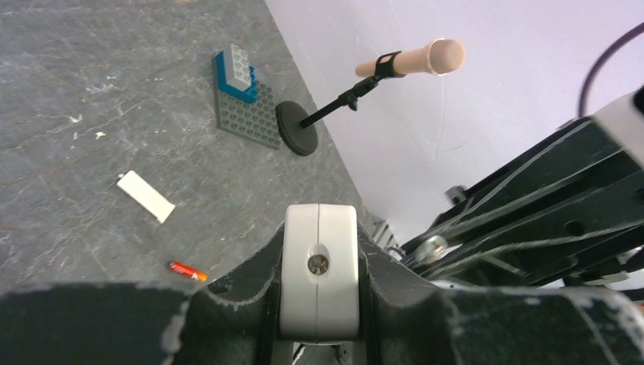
As for the small white strip at 146,196 and the grey studded plate at 247,114, the farther away is the grey studded plate.
As for the surface at 600,153 and the surface at 415,207, the farther away is the surface at 415,207.
As for the surface at 400,198 and the surface at 279,77, the farther away is the surface at 400,198.
